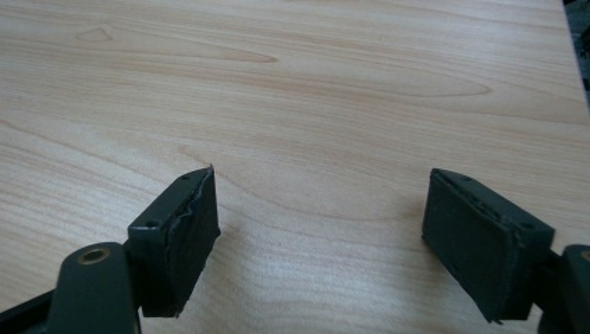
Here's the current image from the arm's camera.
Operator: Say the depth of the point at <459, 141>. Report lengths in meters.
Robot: 0.122 meters
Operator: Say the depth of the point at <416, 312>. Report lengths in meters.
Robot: 0.094 meters
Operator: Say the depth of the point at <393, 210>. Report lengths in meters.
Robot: 0.110 meters
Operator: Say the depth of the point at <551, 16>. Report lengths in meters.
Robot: 0.154 meters
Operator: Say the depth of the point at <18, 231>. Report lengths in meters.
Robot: 0.112 meters
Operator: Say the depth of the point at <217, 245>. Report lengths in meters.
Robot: 0.106 meters
